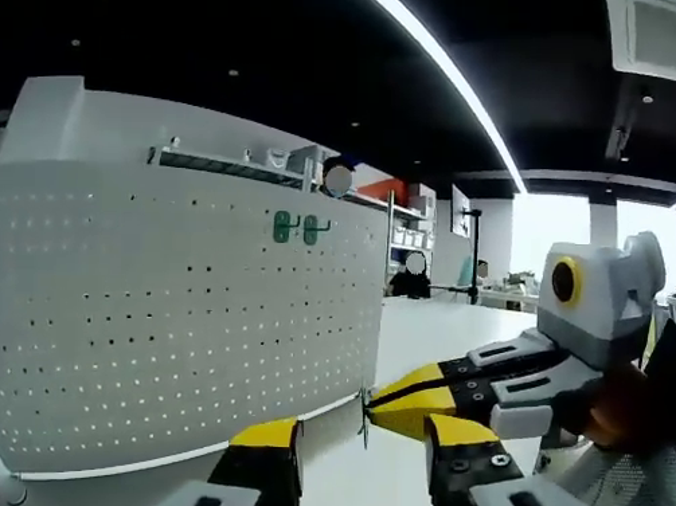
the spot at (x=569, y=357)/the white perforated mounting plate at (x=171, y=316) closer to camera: the spot at (x=569, y=357)
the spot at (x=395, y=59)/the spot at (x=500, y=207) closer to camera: the spot at (x=395, y=59)
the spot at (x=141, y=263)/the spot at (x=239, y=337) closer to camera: the spot at (x=141, y=263)
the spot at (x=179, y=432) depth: 27.2 cm
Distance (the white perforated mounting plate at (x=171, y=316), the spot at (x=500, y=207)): 590.5 cm
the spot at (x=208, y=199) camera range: 31.4 cm
